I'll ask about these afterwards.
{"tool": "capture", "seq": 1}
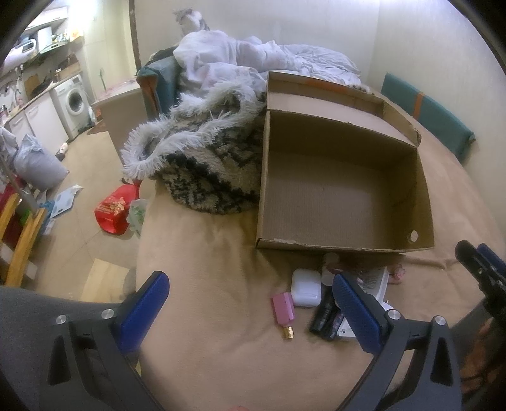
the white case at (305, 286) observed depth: 9.5 in.
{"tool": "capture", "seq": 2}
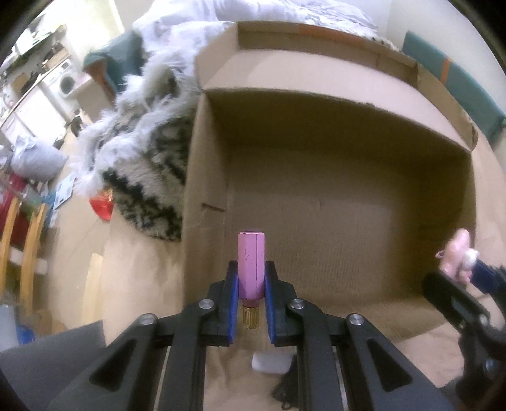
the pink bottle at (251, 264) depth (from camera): 4.4 in.
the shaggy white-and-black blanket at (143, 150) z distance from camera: 8.3 in.
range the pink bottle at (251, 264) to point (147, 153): 7.6 in.
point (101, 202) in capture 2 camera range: 29.8 in.
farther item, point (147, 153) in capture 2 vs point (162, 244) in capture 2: Point (162, 244) in capture 2.
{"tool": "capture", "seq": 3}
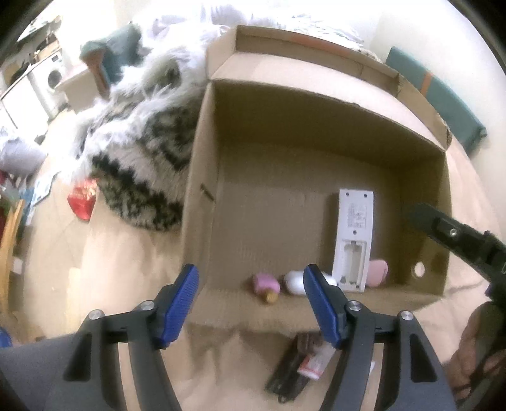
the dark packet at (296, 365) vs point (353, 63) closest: The dark packet at (296, 365).
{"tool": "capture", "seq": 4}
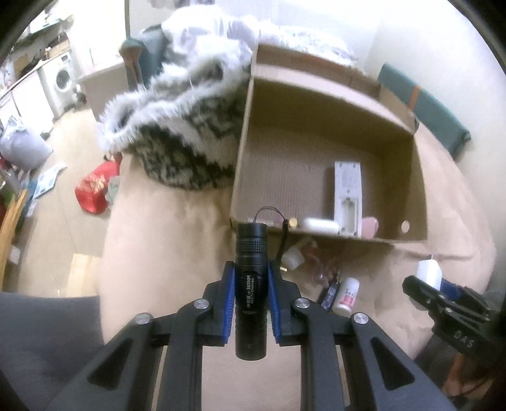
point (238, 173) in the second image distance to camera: 9.6 in.
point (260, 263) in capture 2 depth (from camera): 4.4 in.
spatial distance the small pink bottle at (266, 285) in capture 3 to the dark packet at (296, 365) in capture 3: 4.0 in.
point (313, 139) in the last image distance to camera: 12.2 in.
